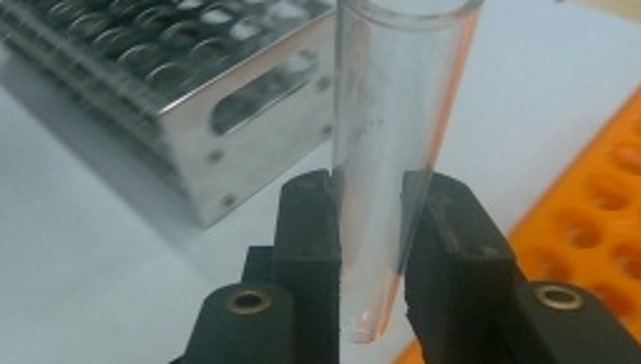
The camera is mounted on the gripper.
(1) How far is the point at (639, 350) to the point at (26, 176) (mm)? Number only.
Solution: 325
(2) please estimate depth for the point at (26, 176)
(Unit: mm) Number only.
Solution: 313
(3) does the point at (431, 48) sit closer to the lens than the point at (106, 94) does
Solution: Yes.
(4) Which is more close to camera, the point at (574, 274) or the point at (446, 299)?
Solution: point at (446, 299)
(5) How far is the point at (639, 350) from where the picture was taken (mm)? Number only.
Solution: 61
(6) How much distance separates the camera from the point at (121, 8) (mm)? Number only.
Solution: 280
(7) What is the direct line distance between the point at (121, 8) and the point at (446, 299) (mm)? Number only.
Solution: 256
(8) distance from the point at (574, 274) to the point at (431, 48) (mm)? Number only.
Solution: 143
